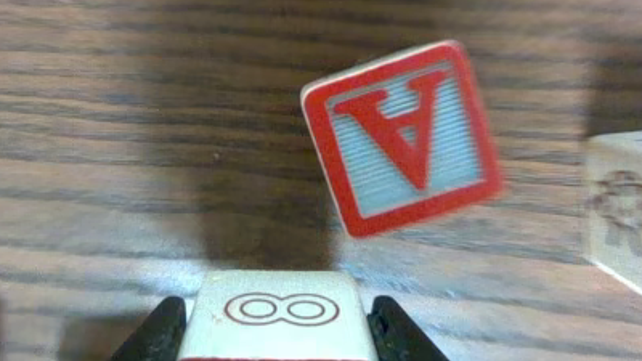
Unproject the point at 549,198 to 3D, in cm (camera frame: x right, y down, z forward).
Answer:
(5.3, 0.4, 12.8)

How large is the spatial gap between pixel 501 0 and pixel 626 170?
4.4cm

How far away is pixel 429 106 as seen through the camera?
9.1 centimetres

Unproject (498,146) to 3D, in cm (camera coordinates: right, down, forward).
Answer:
(4.1, -0.8, 12.5)

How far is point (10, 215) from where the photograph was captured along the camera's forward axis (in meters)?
0.123

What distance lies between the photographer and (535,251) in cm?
13.0

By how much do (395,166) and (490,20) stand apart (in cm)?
4.9

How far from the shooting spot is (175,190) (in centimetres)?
12.4

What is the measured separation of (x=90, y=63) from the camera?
0.382 ft

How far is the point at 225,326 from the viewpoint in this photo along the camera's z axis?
0.087 m

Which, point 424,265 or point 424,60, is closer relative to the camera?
point 424,60

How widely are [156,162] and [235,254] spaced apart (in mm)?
29

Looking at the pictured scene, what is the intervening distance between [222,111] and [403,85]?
48 millimetres

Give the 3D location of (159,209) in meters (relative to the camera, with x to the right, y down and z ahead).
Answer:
(-0.039, 0.007, 0.124)

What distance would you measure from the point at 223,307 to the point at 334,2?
7.0 centimetres

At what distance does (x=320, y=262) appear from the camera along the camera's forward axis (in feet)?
0.422

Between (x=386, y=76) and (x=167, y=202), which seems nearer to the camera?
(x=386, y=76)

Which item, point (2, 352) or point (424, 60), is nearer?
point (424, 60)

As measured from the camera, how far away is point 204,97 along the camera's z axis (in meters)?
0.119

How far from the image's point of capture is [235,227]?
0.413ft

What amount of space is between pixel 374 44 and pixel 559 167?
5.2 cm
